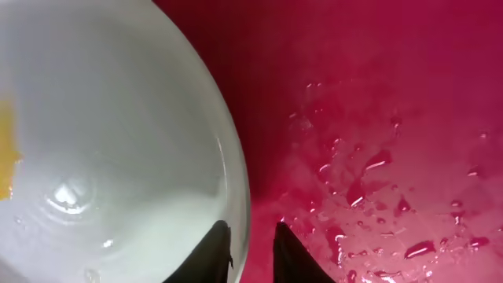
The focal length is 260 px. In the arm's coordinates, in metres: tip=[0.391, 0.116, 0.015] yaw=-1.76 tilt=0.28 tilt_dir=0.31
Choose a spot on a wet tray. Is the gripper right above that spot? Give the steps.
Wet tray: at (378, 103)
Where the gripper would land: (255, 207)
Error right in the picture ≈ 0.049 m
Error up in the picture ≈ 0.048 m
Picture right, in the arm's axes = (cos(yaw), sin(yaw)) = (cos(-1.76), sin(-1.76)) = (-0.188, -0.982)
Picture up, in the arm's axes = (-sin(yaw), cos(yaw)) = (0.982, -0.188)
Move = error right × picture right + error up × picture up = 0.049 × (-0.188, -0.982) + 0.048 × (0.982, -0.188) = (0.038, -0.057) m
New position = tip + move = (0.391, 0.116) + (0.038, -0.057) = (0.429, 0.059) m
Distance to move = √(0.038² + (-0.057)²) = 0.069 m
Lined up (within 0.02 m)? 0.069 ≥ 0.02, so no
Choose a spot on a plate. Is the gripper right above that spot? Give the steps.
Plate: at (102, 118)
Where the gripper would land: (255, 207)
Error right in the picture ≈ -0.069 m
Error up in the picture ≈ 0.041 m
Picture right, in the arm's axes = (cos(yaw), sin(yaw)) = (cos(-1.76), sin(-1.76)) = (-0.188, -0.982)
Picture up, in the arm's axes = (-sin(yaw), cos(yaw)) = (0.982, -0.188)
Move = error right × picture right + error up × picture up = -0.069 × (-0.188, -0.982) + 0.041 × (0.982, -0.188) = (0.053, 0.060) m
New position = tip + move = (0.391, 0.116) + (0.053, 0.060) = (0.444, 0.176) m
Distance to move = √(0.053² + 0.060²) = 0.080 m
Lined up (within 0.02 m)? 0.080 ≥ 0.02, so no
